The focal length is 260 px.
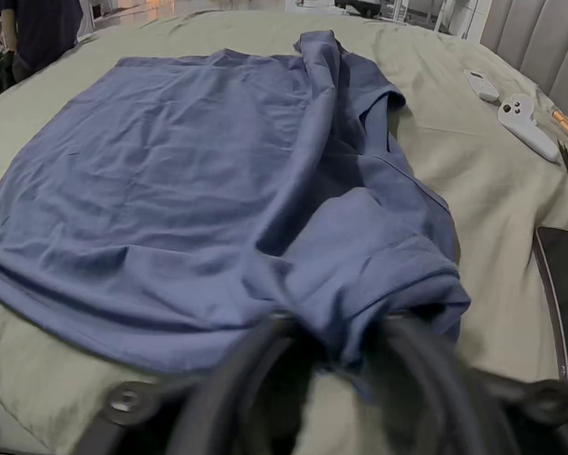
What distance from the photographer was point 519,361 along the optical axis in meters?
0.116

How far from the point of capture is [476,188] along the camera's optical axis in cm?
21.0

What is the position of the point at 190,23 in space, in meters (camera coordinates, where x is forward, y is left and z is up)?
(0.626, 0.334, 0.604)

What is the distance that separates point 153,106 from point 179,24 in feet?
1.960

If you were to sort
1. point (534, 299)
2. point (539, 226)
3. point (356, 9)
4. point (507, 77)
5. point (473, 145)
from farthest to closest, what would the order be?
point (356, 9)
point (507, 77)
point (473, 145)
point (539, 226)
point (534, 299)

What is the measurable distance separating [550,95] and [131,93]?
90.5 cm

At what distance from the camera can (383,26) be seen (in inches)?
24.38

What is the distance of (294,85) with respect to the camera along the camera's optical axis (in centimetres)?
31.4

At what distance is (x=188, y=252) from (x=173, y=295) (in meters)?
0.034

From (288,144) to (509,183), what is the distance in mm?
250

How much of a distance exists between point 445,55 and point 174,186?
2.221 feet

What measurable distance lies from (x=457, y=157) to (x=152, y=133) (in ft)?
1.142

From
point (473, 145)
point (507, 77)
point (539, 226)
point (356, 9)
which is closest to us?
point (539, 226)

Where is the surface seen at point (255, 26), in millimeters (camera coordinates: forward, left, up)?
(555, 105, 519)

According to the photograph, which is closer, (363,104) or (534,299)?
(534,299)

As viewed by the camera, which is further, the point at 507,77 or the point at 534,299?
the point at 507,77

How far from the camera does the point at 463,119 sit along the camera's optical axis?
28.3cm

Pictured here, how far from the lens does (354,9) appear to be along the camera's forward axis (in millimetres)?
2730

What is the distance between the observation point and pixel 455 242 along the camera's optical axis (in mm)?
176

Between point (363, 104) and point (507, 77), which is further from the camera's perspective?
point (507, 77)

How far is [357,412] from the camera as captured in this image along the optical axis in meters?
0.124

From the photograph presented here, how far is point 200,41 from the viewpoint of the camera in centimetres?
48.3

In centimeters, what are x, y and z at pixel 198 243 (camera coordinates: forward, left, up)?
(19.0, 6.3, -1.3)
